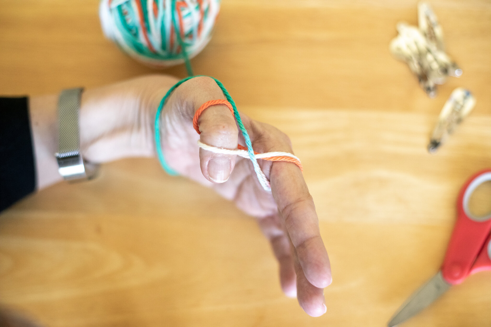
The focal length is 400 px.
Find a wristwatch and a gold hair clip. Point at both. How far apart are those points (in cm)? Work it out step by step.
Wristwatch: at (71, 139), depth ≈ 24.0 cm
Gold hair clip: at (451, 117), depth ≈ 27.3 cm
Gap across the image ≈ 24.4 cm
Depth gap = 27.3 - 24.0 = 3.3 cm
Total distance = √(gap across the image² + depth gap²) = √(24.4² + 3.3²) = 24.6 cm
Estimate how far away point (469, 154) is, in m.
0.269
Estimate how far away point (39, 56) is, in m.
0.275
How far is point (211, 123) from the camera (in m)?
0.165
